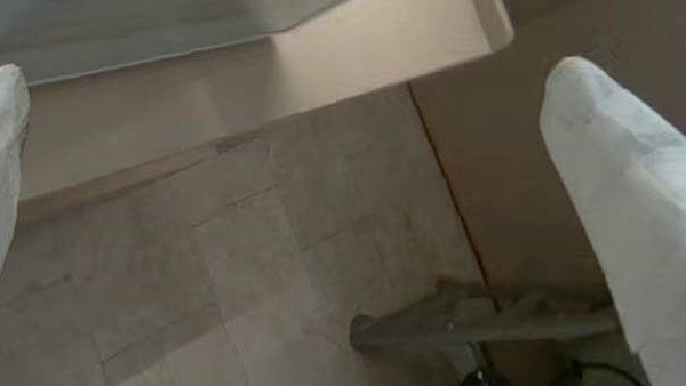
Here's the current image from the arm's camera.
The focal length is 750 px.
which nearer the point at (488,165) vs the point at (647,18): The point at (647,18)
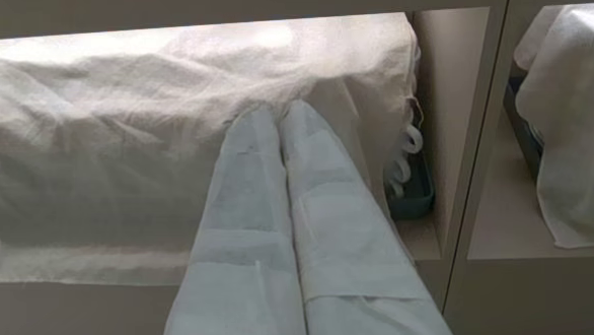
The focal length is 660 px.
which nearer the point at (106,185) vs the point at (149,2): The point at (149,2)
